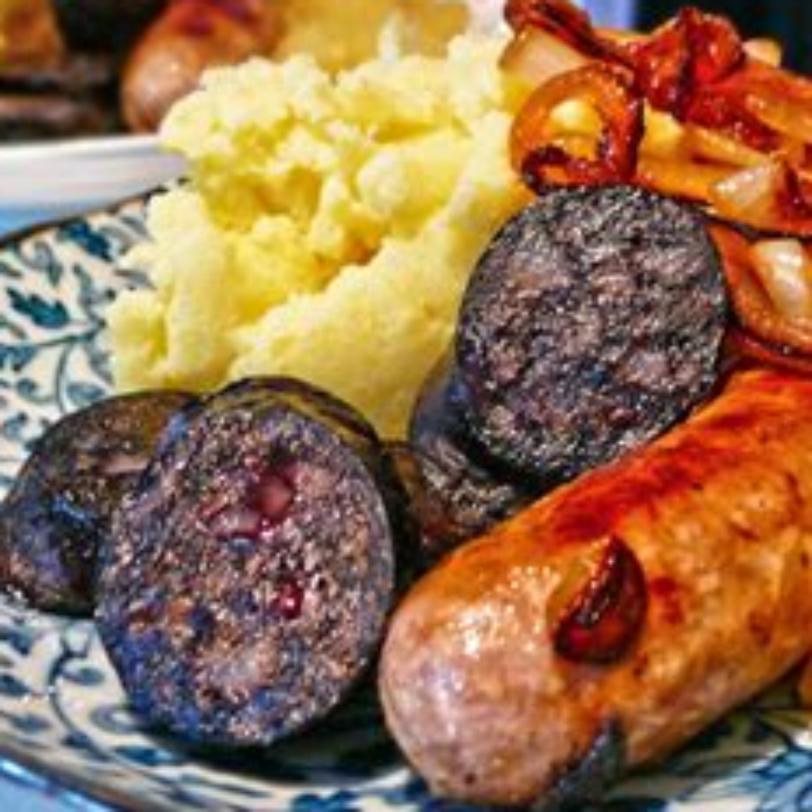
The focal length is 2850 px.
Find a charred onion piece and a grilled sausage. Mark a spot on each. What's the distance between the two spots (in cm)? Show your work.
Charred onion piece: at (603, 607), depth ≈ 39.5 cm
Grilled sausage: at (645, 596), depth ≈ 40.2 cm
Difference across the image ≈ 0.6 cm
Depth difference = 40.2 - 39.5 = 0.7 cm
Distance = √(difference across the image² + depth difference²) = √(0.6² + 0.7²) = 0.9 cm
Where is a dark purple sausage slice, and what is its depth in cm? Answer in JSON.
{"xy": [253, 565], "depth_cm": 42.3}
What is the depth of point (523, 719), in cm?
39.5
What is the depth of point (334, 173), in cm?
51.5
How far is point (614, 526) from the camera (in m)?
0.408
